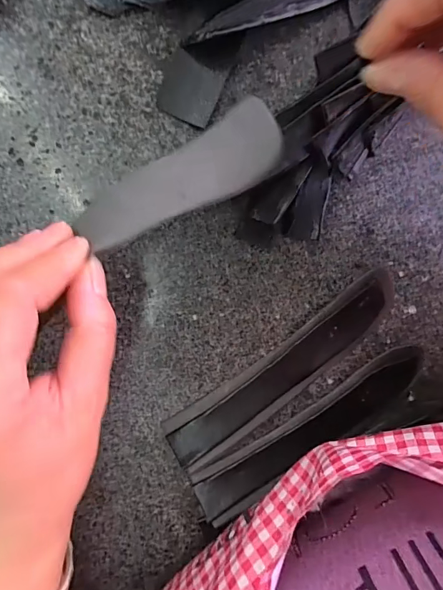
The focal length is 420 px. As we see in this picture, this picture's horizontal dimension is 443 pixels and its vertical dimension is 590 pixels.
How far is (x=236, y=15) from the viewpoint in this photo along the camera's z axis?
0.736 ft

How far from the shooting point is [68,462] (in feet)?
0.56

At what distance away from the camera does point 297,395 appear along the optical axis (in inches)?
10.48

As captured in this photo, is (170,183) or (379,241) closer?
(170,183)

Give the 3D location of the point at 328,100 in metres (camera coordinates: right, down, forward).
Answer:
(0.058, -0.105, 0.229)

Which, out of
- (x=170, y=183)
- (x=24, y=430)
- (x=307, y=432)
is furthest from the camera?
(x=307, y=432)

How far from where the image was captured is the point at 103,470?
26.3 centimetres

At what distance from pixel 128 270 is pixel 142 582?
202 mm

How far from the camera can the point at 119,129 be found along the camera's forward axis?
0.24 meters

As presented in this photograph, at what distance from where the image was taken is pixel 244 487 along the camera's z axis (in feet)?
0.87

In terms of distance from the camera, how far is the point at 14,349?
14.5 cm

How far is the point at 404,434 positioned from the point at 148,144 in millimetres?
209

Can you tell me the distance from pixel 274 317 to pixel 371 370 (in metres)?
0.07

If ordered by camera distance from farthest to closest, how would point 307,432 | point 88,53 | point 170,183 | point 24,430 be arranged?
point 307,432 > point 88,53 > point 170,183 > point 24,430

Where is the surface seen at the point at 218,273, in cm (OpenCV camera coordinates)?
(-0.2, -1.3, 25.4)

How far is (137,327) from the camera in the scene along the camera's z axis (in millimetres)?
254

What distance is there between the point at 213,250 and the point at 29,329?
12.6 cm

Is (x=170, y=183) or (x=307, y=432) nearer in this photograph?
(x=170, y=183)

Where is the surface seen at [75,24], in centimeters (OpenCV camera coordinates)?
(-8.1, -15.0, 23.3)

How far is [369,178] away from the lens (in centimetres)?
25.6

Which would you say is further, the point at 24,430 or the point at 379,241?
the point at 379,241

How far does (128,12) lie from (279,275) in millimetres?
171

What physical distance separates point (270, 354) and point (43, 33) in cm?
22.4
